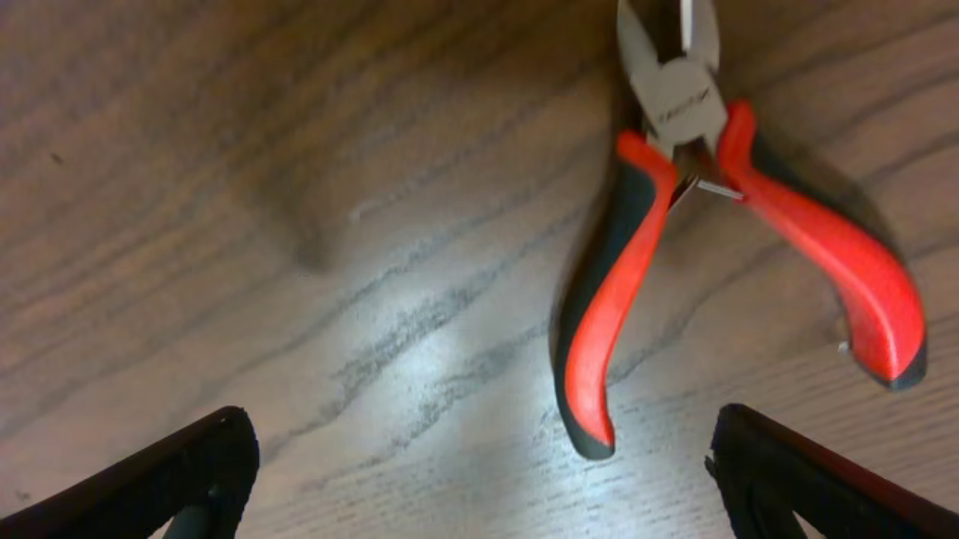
Input: The pliers at (691,119) are on the left or the right of the end effector?
(1) left (2) right
Output: (2) right
Input: For the gripper to line up with the pliers at (691,119), what vertical move in the gripper's own frame is needed?
(1) down: 5.9 cm (2) up: 5.9 cm
Output: (2) up: 5.9 cm
Input: Along the approach vector, what's the offset from the TCP to the pliers at (691,119)?
(1) 4.5 cm (2) 9.2 cm (3) 2.2 cm
Output: (3) 2.2 cm
